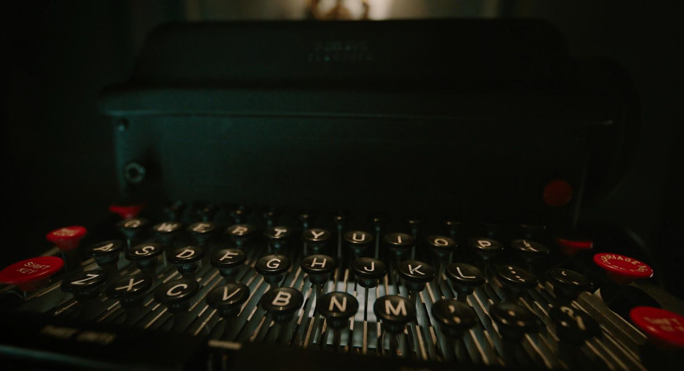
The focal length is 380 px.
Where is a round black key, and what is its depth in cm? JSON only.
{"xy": [453, 316], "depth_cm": 10.7}
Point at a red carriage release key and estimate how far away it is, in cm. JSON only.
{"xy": [622, 268], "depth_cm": 12.8}
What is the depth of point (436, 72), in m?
0.170
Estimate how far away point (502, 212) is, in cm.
16.6
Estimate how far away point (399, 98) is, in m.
0.156
